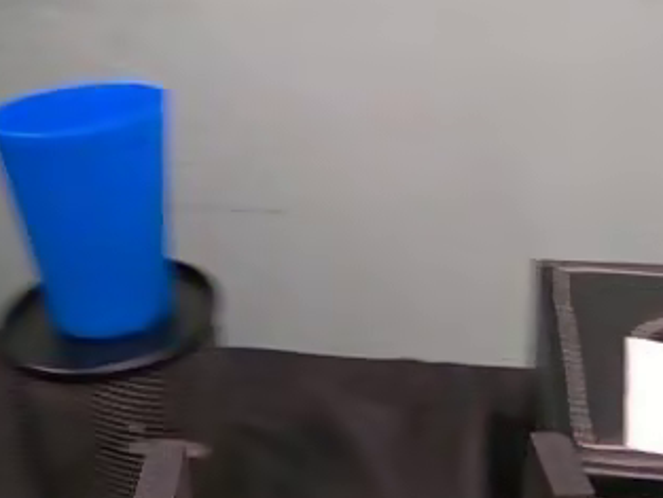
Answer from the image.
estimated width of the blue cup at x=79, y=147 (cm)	5
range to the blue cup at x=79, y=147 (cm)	27
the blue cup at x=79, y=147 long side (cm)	9
